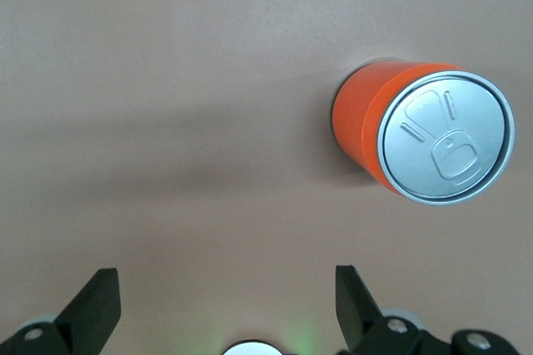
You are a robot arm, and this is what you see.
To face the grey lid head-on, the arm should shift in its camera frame up.
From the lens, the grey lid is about seventeen inches away.
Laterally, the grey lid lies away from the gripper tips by ten inches to the right.
